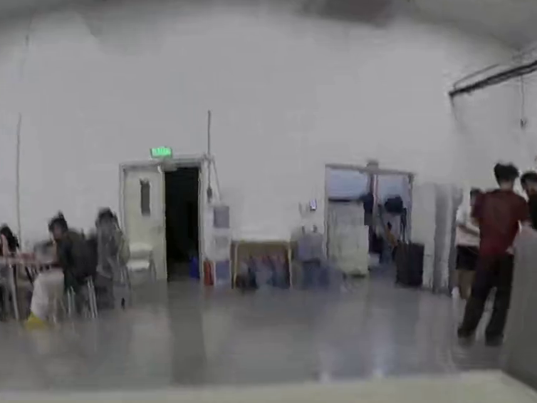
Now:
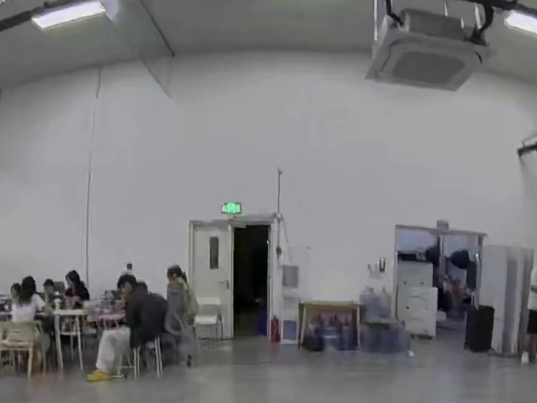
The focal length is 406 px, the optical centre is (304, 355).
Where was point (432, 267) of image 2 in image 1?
[364, 211]
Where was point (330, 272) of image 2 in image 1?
[262, 214]
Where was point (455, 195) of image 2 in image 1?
[385, 135]
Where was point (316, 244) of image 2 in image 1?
[247, 185]
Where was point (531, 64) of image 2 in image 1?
[464, 9]
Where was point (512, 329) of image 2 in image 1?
[442, 265]
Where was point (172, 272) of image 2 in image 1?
[103, 215]
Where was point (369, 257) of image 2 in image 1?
[299, 196]
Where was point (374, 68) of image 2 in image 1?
[302, 5]
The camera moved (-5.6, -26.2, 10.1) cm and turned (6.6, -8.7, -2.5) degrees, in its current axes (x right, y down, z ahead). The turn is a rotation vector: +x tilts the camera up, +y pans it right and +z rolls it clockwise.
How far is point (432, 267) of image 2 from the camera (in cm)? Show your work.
Same point in image 1: (364, 211)
Lens distortion: too large to triangulate
Depth by eye ≈ 718.1 cm
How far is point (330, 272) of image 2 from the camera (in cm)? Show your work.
Same point in image 1: (262, 214)
Lens distortion: too large to triangulate
Depth by eye ≈ 675.4 cm
